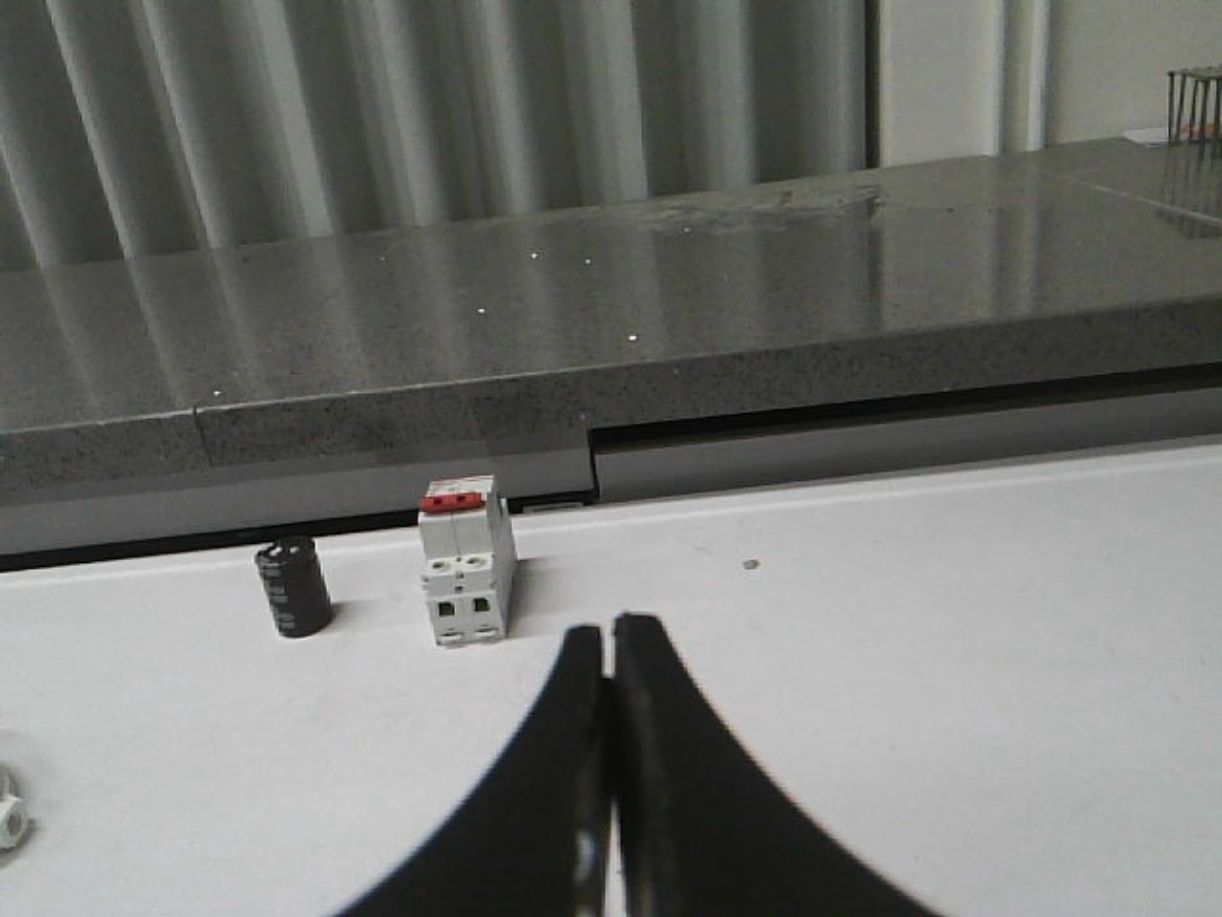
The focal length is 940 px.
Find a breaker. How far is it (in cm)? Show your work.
Pixel: (464, 514)
Edges: (463, 479), (474, 643)
Span in pixels = sqrt((474 - 463)^2 + (643 - 479)^2) = 164 px
True span: about 8.3 cm
Depth = focal length * true span / span in pixels = 940 * 8.3 / 164 = 47.6 cm
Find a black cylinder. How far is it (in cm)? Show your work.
Pixel: (291, 572)
Edges: (280, 539), (308, 634)
Span in pixels = sqrt((308 - 280)^2 + (634 - 539)^2) = 99 px
True span: about 5.3 cm
Depth = focal length * true span / span in pixels = 940 * 5.3 / 99 = 50.3 cm
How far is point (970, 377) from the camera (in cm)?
55.1
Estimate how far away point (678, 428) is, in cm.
60.6
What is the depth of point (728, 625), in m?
0.464
